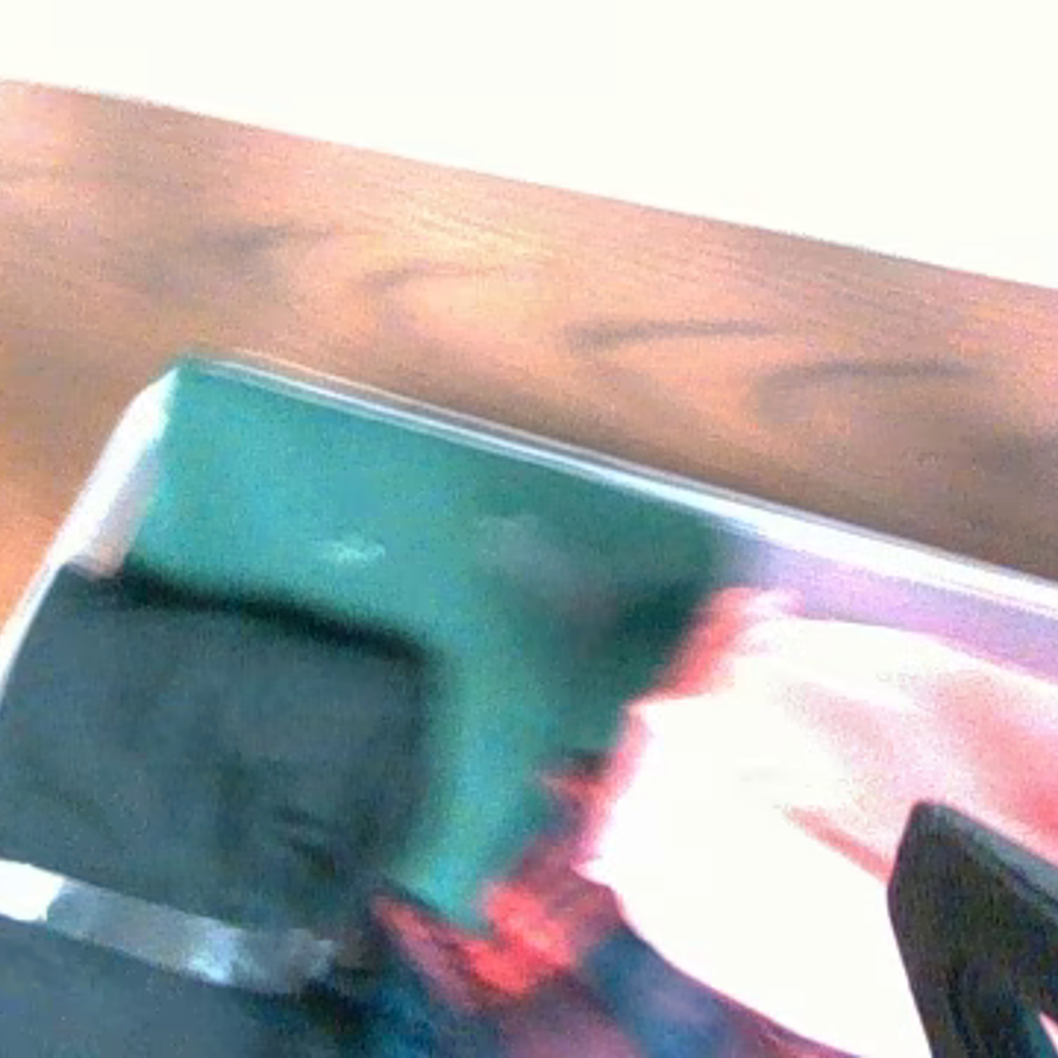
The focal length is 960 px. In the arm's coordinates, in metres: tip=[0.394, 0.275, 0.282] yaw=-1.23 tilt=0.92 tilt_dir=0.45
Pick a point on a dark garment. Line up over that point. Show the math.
Dark garment: pixel (198, 765)
Spot straight below the gripper: (516, 967)
Gap right in the image ≈ -0.082 m
Gap up in the image ≈ 0.047 m
Image right, in the arm's axes = (cos(yaw), sin(yaw)) = (cos(-1.23), sin(-1.23)) = (0.334, -0.942)
Image up, in the arm's axes = (-sin(yaw), cos(yaw)) = (0.942, 0.334)
Move = gap right × image right + gap up × image up = -0.082 × (0.334, -0.942) + 0.047 × (0.942, 0.334) = (0.017, 0.093) m
Goal = tip + move = (0.394, 0.275) + (0.017, 0.093) = (0.411, 0.368) m
Distance to move = √(0.017² + 0.093²) = 0.095 m
Lined up to begin with (within 0.02 m)? 0.095 ≥ 0.02, so no
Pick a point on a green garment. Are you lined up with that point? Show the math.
Green garment: pixel (354, 515)
Spot straight below the gripper: (516, 967)
Gap right in the image ≈ -0.042 m
Gap up in the image ≈ 0.120 m
Image right, in the arm's axes = (cos(yaw), sin(yaw)) = (cos(-1.23), sin(-1.23)) = (0.334, -0.942)
Image up, in the arm's axes = (-sin(yaw), cos(yaw)) = (0.942, 0.334)
Move = gap right × image right + gap up × image up = -0.042 × (0.334, -0.942) + 0.120 × (0.942, 0.334) = (0.099, 0.080) m
Goal = tip + move = (0.394, 0.275) + (0.099, 0.080) = (0.493, 0.355) m
Distance to move = √(0.099² + 0.080²) = 0.127 m
Lined up (within 0.02 m)? 0.127 ≥ 0.02, so no
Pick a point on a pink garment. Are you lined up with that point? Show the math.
Pink garment: pixel (824, 721)
Spot straight below the gripper: (516, 967)
Gap right in the image ≈ 0.086 m
Gap up in the image ≈ 0.061 m
Image right, in the arm's axes = (cos(yaw), sin(yaw)) = (cos(-1.23), sin(-1.23)) = (0.334, -0.942)
Image up, in the arm's axes = (-sin(yaw), cos(yaw)) = (0.942, 0.334)
Move = gap right × image right + gap up × image up = 0.086 × (0.334, -0.942) + 0.061 × (0.942, 0.334) = (0.086, -0.061) m
Goal = tip + move = (0.394, 0.275) + (0.086, -0.061) = (0.480, 0.214) m
Distance to move = √(0.086² + (-0.061)²) = 0.105 m
Lined up (within 0.02 m)? 0.105 ≥ 0.02, so no
